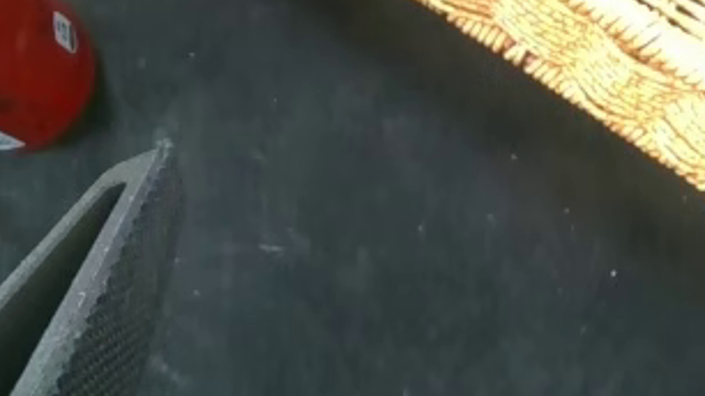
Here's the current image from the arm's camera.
* **real distance point (42, 208) to point (120, 371) (centimeters):** 17.1
* **real distance point (593, 298) to point (676, 348) (centimeters):** 2.8
* **real distance point (378, 302) to point (655, 187) (centimeters):** 9.1
* **range to point (655, 187) (centimeters):** 22.2
* **point (593, 298) camera depth (centimeters):** 21.8
* **point (42, 208) observed depth (centimeters):** 25.2
* **point (378, 302) or point (120, 371) farther away:** point (378, 302)
